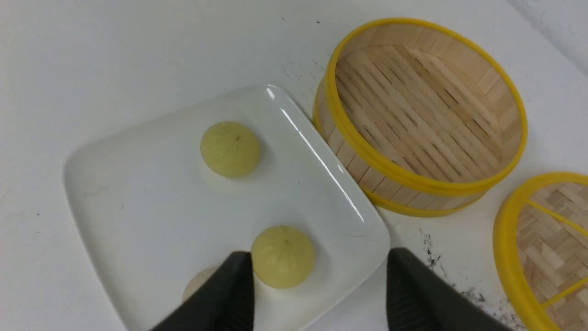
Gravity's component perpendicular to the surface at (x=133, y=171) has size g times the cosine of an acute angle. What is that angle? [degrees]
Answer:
2
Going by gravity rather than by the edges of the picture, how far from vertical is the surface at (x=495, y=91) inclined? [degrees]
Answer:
10
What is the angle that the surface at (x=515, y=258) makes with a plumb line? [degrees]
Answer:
79
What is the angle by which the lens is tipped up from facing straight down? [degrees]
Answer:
32
